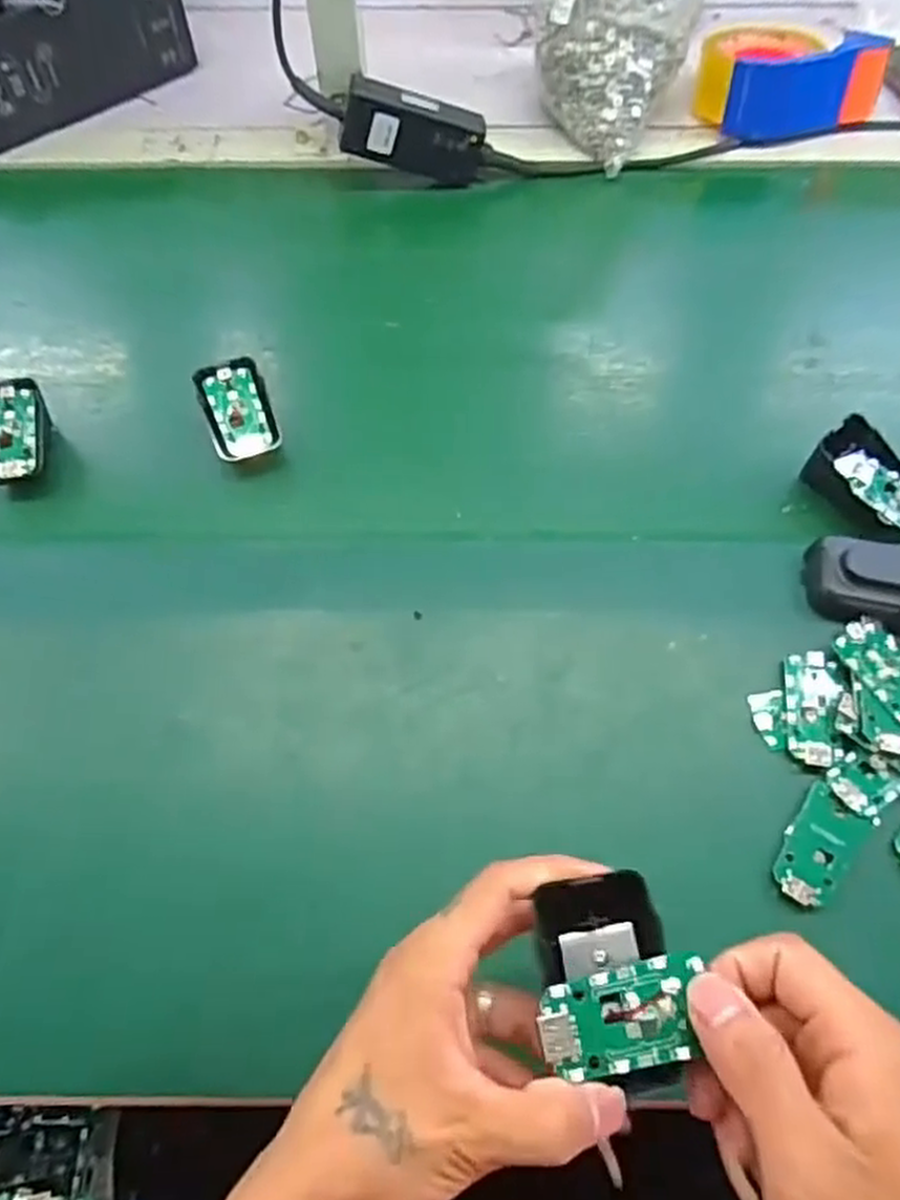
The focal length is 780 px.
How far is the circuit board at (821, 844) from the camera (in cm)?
39.9
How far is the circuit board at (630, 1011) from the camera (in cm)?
26.4
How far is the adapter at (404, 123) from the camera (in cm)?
64.0
